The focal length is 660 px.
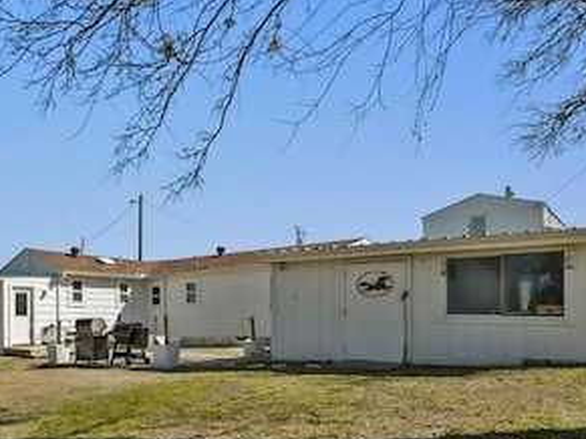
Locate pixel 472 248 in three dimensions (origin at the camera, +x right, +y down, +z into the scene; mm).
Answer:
(3095, 604, 12496)

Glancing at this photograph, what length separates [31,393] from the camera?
30.5ft

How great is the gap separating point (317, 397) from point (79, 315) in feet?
47.1

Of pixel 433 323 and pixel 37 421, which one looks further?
pixel 433 323

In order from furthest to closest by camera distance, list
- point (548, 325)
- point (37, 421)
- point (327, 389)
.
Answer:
1. point (548, 325)
2. point (327, 389)
3. point (37, 421)

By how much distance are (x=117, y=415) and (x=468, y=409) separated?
387 centimetres

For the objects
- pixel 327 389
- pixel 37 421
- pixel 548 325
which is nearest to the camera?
pixel 37 421

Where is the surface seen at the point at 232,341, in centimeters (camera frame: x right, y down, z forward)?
(-199, 404, 2133)

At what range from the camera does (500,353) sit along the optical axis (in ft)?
39.7

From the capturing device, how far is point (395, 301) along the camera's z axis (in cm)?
1319

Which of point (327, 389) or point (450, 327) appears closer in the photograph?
point (327, 389)

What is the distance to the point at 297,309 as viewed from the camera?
14.1m

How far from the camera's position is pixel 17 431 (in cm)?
642

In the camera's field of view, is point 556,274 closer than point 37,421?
No

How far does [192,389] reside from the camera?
9.22 metres

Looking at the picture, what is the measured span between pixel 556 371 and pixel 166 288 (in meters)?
15.2

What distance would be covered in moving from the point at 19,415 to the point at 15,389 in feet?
8.77

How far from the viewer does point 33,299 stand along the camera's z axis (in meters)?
19.1

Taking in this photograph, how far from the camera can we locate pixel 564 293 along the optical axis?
463 inches

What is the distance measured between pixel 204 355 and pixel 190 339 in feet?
17.6

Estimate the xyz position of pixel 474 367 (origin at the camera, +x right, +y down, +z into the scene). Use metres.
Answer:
(3.08, 2.62, 11.88)

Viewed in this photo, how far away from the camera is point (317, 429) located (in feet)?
20.4

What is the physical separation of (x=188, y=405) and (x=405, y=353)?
6129mm
